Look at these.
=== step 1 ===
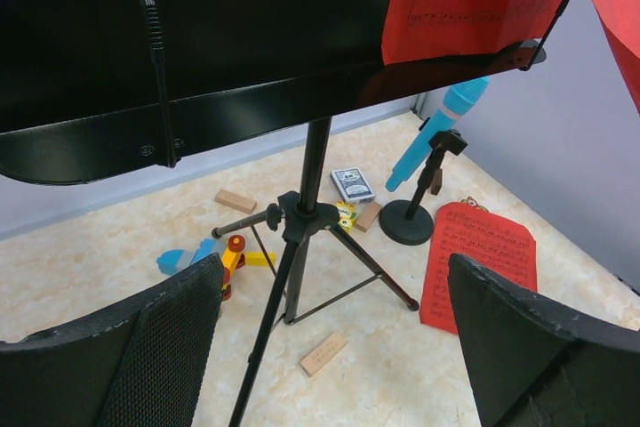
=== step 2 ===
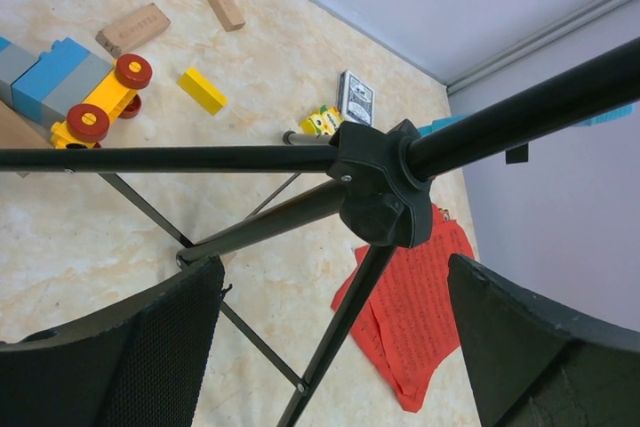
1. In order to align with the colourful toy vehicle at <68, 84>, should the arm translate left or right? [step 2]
Left.
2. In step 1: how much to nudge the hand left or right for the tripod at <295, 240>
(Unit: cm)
Left by 4.1 cm.
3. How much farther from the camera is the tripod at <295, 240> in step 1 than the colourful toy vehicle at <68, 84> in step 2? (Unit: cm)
9.1 cm.
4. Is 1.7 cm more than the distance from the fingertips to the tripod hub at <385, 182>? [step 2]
No.
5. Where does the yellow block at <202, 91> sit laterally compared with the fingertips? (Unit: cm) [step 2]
Left by 14.2 cm.
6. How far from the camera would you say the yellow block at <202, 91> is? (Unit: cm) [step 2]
40.4 cm.
